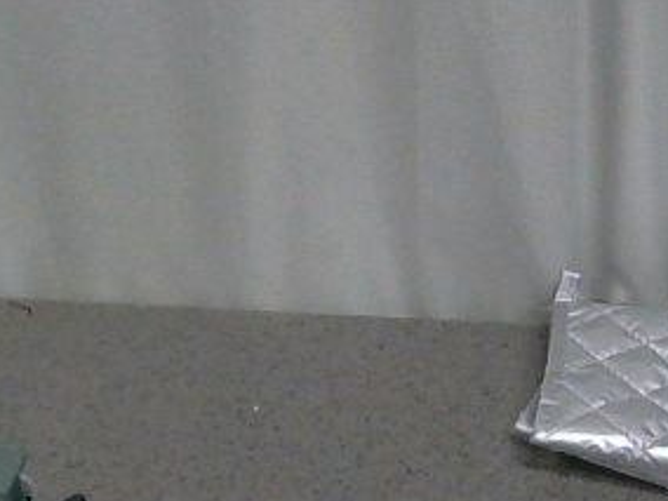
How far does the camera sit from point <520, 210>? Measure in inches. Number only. 23.9
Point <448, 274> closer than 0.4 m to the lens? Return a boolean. false
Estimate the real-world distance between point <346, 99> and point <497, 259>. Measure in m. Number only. 0.145
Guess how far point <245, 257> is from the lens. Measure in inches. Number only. 25.7
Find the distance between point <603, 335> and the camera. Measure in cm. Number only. 56.7
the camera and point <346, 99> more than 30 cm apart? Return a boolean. true
